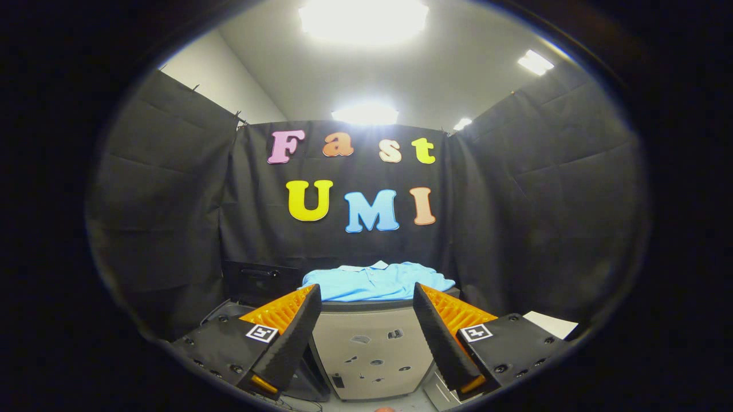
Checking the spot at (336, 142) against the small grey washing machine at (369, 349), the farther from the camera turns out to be the spot at (336, 142).
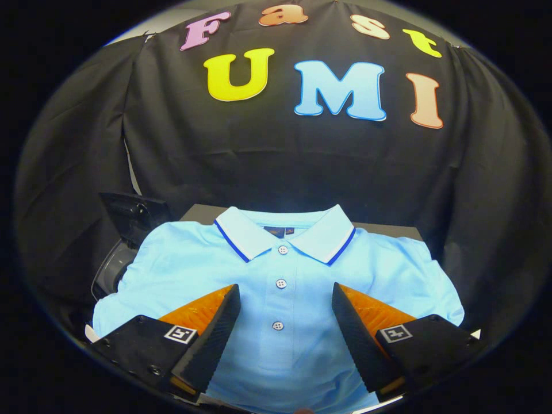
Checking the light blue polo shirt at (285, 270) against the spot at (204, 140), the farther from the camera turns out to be the spot at (204, 140).
